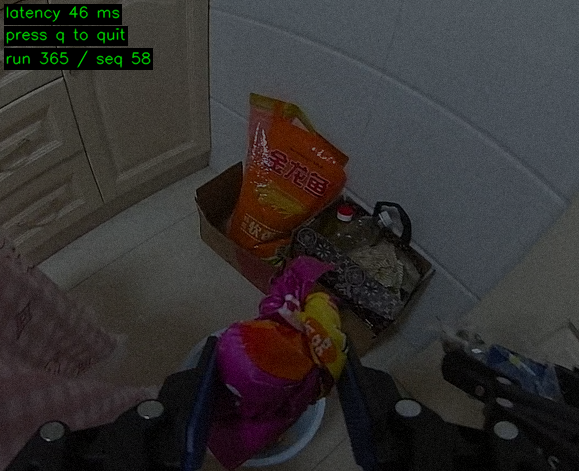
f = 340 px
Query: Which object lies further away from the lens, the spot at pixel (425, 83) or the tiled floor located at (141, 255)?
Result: tiled floor located at (141, 255)
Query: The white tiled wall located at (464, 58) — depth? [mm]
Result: 420
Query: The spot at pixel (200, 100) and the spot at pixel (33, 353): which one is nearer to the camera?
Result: spot at pixel (33, 353)
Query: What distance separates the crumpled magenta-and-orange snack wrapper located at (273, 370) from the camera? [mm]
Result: 94
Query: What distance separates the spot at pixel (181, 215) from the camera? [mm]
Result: 1054
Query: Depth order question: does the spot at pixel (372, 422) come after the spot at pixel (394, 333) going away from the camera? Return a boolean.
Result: false
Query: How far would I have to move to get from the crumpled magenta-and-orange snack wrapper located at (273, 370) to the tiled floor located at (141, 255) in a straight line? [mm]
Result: 955
